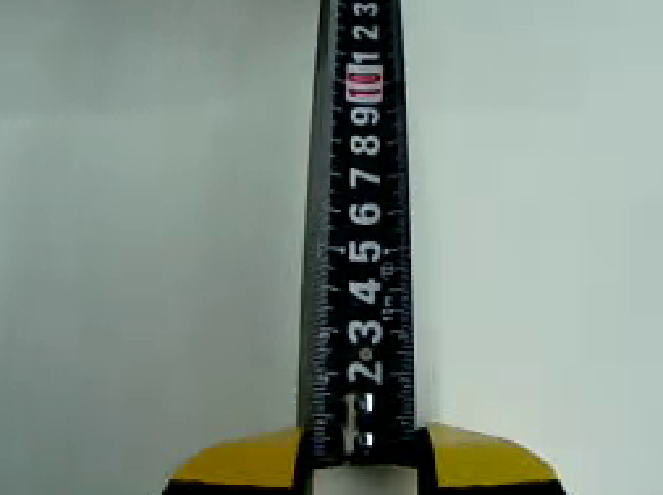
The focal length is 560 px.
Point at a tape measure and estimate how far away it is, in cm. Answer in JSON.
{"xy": [362, 391], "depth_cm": 11.6}
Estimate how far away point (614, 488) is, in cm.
12.1
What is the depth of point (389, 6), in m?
0.170
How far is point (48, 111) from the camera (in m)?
0.165
